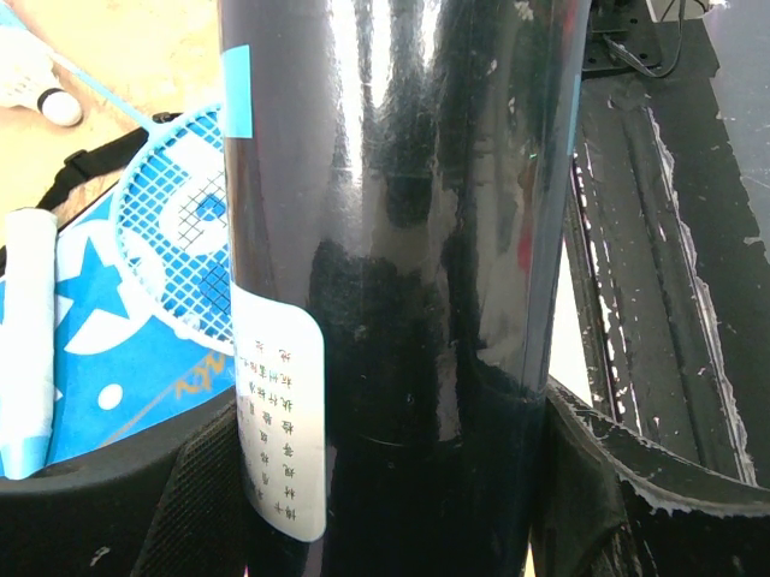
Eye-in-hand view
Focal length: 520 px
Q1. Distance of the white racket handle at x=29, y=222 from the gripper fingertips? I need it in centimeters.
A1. The white racket handle at x=29, y=222 lies roughly 34.8 centimeters from the fingertips.

